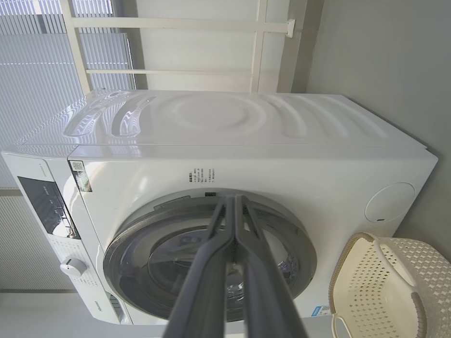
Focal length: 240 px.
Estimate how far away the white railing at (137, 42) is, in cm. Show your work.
Real size ≈ 78.4 cm
Edges: (69, 42), (263, 42)
Size in pixels = 263 - 69 = 194 px
Depth = focal length * real size / size in pixels = 240 * 78.4 / 194 = 97.0 cm
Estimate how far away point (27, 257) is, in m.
1.55
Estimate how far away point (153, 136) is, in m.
0.46
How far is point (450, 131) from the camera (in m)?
0.42
